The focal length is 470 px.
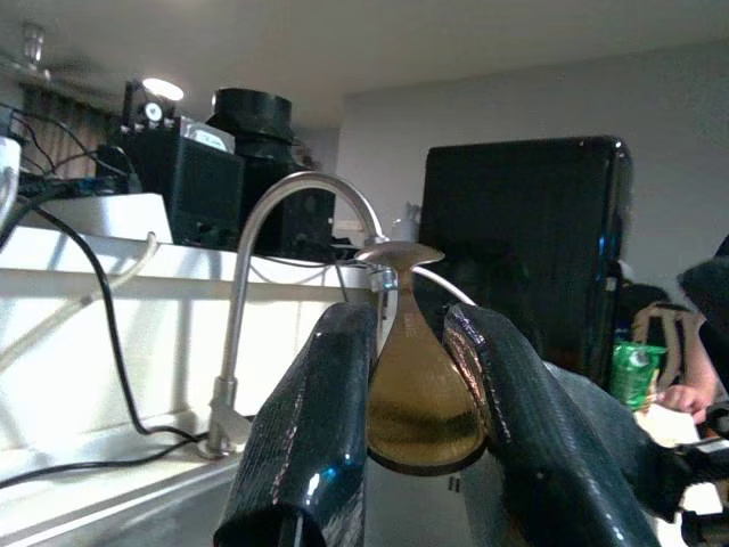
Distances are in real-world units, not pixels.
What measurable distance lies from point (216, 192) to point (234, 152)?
0.252 feet

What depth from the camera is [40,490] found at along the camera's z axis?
40.8 centimetres

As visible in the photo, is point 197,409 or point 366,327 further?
point 197,409

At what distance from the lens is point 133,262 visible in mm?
449

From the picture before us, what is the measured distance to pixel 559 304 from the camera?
637 millimetres

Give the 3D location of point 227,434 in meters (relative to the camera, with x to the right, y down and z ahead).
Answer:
(-0.156, 0.177, 0.509)

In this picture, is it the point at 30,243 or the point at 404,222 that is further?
the point at 404,222

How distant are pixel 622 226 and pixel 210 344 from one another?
583 millimetres

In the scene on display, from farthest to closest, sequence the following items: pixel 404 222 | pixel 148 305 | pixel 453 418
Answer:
pixel 404 222
pixel 148 305
pixel 453 418

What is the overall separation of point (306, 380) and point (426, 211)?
2.325 ft

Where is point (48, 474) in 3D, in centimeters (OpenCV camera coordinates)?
(-29.1, 18.2, 41.7)

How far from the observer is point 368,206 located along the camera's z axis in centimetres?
44.4

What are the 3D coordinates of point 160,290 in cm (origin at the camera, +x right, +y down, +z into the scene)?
(-22.1, 1.6, 48.9)

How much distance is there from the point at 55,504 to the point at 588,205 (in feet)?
2.263

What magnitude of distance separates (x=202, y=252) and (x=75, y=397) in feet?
0.615

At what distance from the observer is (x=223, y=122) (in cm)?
68.4

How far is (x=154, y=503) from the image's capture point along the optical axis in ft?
1.425

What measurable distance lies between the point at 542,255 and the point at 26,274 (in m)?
0.600

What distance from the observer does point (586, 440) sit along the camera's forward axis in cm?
6.0

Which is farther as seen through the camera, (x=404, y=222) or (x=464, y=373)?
(x=404, y=222)

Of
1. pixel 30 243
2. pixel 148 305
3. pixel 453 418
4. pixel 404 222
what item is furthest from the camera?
pixel 404 222

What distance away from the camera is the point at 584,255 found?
623 mm

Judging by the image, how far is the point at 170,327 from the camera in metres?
0.505
